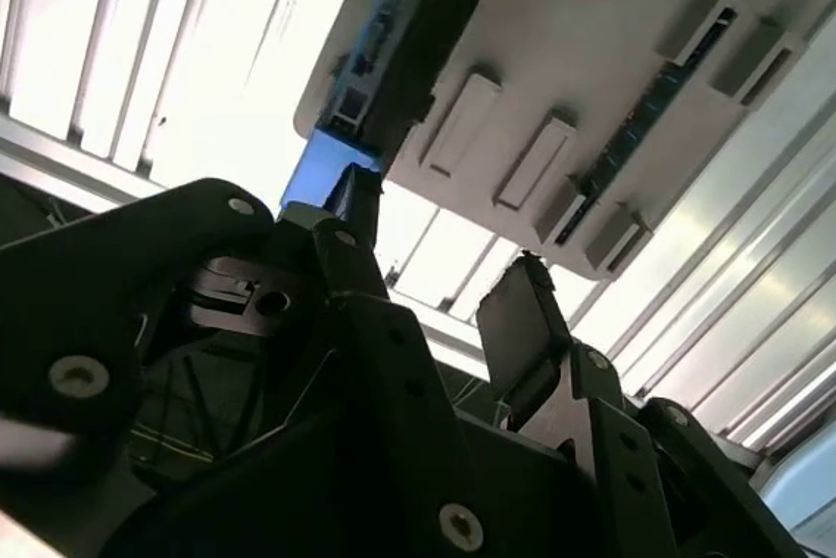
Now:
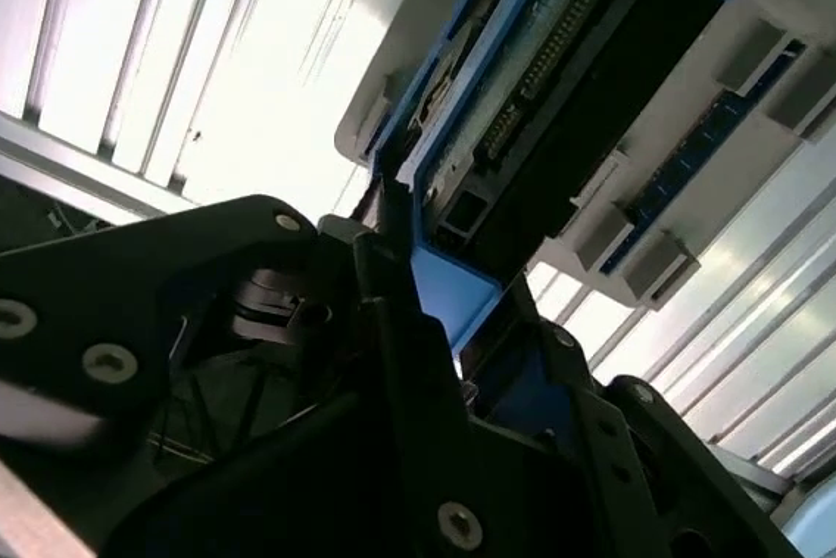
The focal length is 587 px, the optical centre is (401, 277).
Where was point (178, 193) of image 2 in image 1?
[146, 177]
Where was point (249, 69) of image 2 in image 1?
[208, 54]
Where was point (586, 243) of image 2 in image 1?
[542, 217]
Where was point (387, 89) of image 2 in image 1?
[338, 69]
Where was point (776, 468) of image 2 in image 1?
[746, 442]
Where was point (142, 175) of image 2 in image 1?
[110, 161]
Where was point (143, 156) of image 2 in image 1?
[111, 142]
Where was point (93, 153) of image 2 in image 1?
[63, 140]
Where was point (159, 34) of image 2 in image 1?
[121, 22]
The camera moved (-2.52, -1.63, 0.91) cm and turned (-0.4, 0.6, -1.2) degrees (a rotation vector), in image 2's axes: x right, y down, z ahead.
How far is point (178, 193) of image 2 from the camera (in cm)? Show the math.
In image 1: (146, 177)
Lens distortion: small
With the camera's turn undone = (146, 177) rotated by (0.4, -0.6, 1.2) degrees = (141, 167)
Parallax in x = 141 - 178 = -37 px
Pixels from centre = 141 - 401 = -260 px
Depth = (focal length * move right - pixels from centre * move ahead) / parallax = (587 * (-2.52) - (-260) * 0.91) / (-37) = (-1479.24 - (-236.6)) / (-37) = -1242.64 / (-37) = 33.6 cm
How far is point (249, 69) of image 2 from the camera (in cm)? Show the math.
In image 1: (208, 54)
Lens distortion: small
With the camera's turn undone = (208, 54) rotated by (0.4, -0.6, 1.2) degrees = (205, 44)
Parallax in x = 205 - 249 = -44 px
Pixels from centre = 205 - 401 = -196 px
Depth = (focal length * move right - pixels from centre * move ahead) / parallax = (587 * (-2.52) - (-196) * 0.91) / (-44) = (-1479.24 - (-178.36)) / (-44) = -1300.88 / (-44) = 29.6 cm
